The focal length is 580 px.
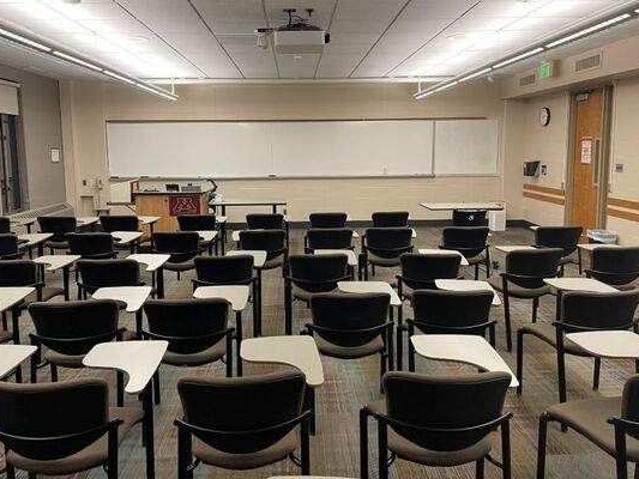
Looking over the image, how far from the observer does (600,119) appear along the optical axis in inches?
362

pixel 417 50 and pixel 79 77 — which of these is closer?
pixel 417 50

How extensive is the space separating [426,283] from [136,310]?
7.71ft

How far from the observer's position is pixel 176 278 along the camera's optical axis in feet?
25.4

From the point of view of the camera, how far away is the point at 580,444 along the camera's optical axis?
3314 millimetres

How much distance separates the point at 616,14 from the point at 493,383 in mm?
3882

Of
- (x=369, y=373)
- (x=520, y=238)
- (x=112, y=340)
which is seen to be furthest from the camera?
(x=520, y=238)

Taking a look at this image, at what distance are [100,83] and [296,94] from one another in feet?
13.2

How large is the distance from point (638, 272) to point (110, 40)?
6.64 meters

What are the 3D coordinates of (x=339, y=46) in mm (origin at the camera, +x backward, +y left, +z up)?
(-8157, -283, 2697)

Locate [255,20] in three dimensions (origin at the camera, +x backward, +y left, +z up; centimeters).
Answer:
(-649, 71, 243)

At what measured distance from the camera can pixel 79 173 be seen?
12.1 m

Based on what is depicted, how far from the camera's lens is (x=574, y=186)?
1019cm

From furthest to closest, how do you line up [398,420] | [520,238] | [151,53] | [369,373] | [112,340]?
1. [520,238]
2. [151,53]
3. [369,373]
4. [112,340]
5. [398,420]

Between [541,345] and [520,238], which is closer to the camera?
[541,345]

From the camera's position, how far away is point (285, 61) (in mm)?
9444

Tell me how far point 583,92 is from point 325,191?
5.28m

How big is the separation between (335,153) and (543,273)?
26.4 feet

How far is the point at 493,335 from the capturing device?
4463 mm

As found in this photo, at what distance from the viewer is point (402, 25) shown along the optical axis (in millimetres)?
6855

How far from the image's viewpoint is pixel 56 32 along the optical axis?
279 inches

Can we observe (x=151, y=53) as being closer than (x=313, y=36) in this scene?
No

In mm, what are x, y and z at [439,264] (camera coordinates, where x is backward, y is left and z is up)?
(-4729, -964, -198)
